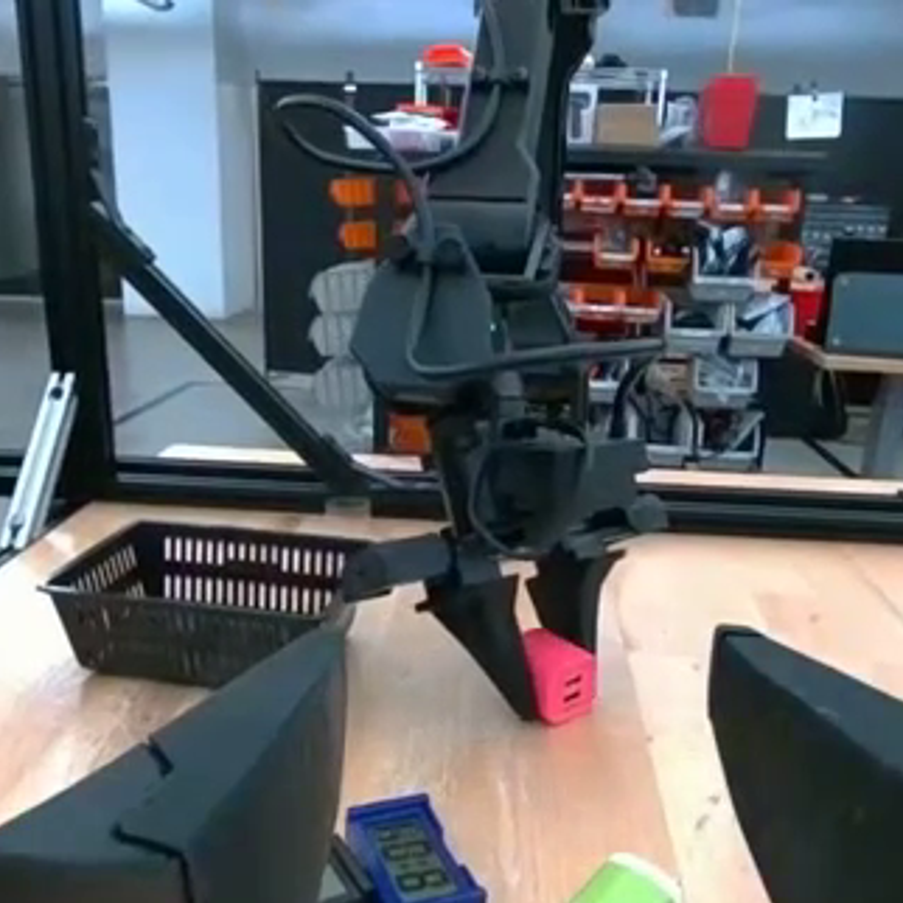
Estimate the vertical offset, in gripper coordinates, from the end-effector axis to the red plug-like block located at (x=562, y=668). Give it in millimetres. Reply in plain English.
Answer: The gripper's vertical error to the red plug-like block located at (x=562, y=668), expressed in its own frame, is 174 millimetres down.
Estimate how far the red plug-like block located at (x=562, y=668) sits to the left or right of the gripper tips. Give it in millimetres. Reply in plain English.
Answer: Seen from the wrist camera, the red plug-like block located at (x=562, y=668) is offset from the fingertips by 49 millimetres to the right.
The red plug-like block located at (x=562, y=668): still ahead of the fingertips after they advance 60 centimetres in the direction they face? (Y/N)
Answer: N.
